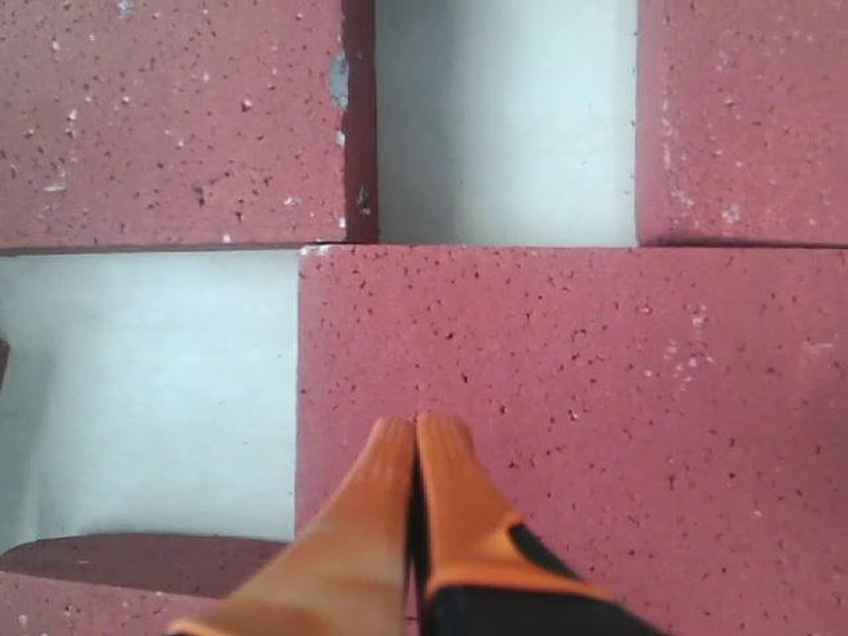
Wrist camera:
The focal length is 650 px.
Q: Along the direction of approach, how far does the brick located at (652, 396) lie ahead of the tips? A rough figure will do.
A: Looks like 7 cm.
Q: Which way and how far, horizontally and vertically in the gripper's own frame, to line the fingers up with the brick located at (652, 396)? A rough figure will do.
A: You'd move 7 cm right and 3 cm down.
